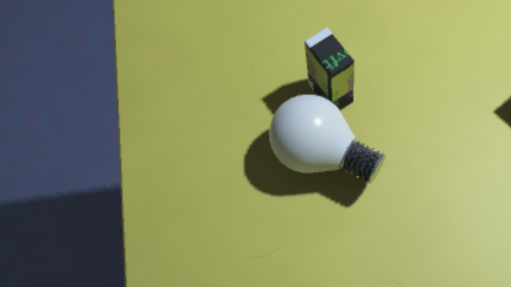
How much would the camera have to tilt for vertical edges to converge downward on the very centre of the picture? around 25 degrees
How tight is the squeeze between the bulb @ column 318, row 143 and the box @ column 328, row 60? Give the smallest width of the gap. around 0.5 centimeters
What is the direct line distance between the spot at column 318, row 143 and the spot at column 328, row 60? around 6.2 centimeters
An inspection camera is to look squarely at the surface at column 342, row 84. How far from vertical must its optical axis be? around 90 degrees
